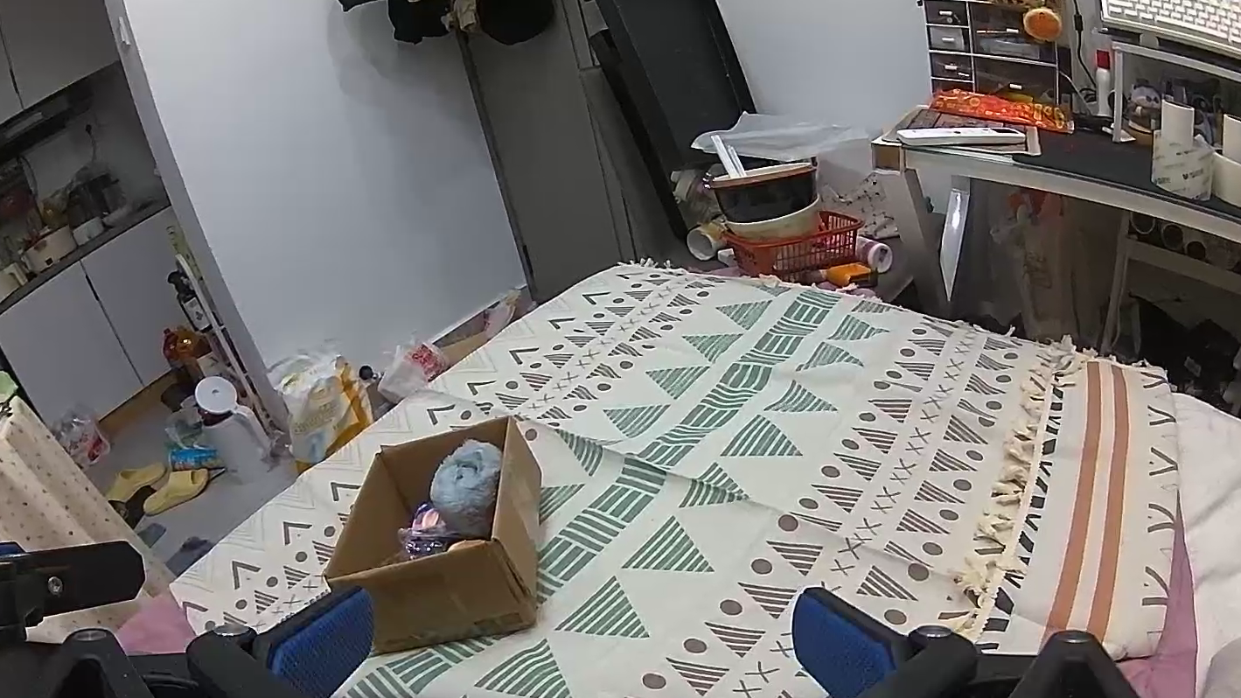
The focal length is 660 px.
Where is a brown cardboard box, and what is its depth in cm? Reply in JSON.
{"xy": [449, 601], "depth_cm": 50.2}
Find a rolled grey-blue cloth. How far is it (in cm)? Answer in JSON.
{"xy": [464, 485], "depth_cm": 57.1}
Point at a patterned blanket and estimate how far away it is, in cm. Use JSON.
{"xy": [781, 415], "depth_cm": 66.2}
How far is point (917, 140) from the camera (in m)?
0.653
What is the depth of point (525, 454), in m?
0.639
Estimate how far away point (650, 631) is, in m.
0.496
